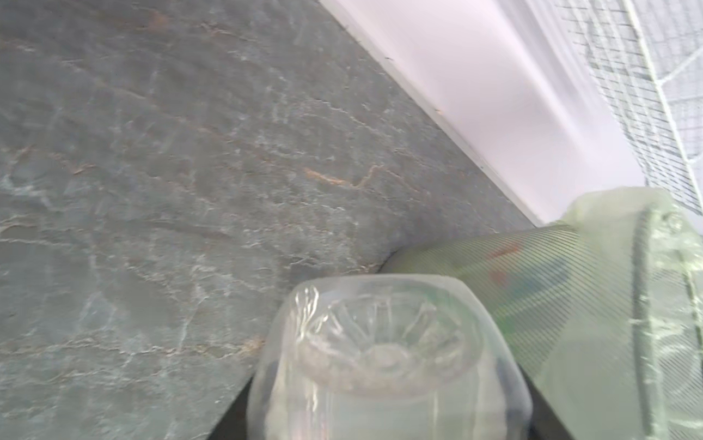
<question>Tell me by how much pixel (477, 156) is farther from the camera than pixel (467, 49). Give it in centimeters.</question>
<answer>Pixel (477, 156) is 16.4 centimetres farther back.</answer>
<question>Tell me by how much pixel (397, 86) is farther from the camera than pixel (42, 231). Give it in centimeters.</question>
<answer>Pixel (397, 86) is 24.5 centimetres farther back.</answer>
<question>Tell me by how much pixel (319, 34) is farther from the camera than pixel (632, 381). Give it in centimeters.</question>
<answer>Pixel (319, 34) is 21.6 centimetres farther back.</answer>
